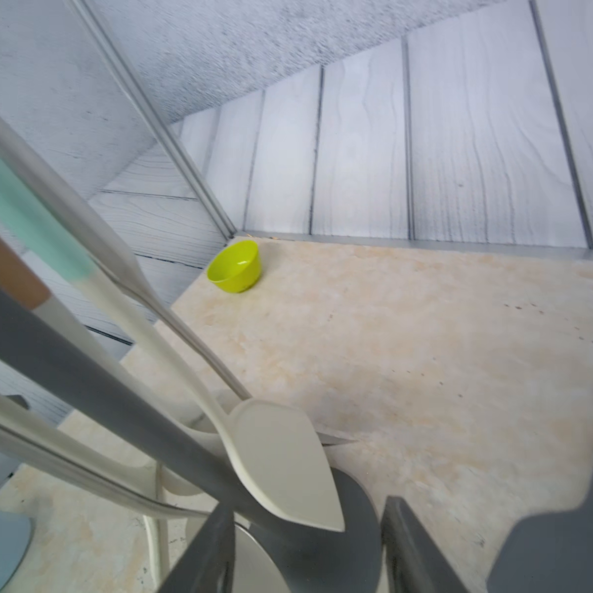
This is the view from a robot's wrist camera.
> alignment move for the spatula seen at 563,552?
You'd go 18 cm to the right and 15 cm down.
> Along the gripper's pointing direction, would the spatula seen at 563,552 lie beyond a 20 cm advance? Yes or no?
No.
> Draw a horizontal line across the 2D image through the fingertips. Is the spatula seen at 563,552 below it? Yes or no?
Yes.
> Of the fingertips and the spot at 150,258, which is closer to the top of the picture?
The spot at 150,258 is closer to the top edge than the fingertips.
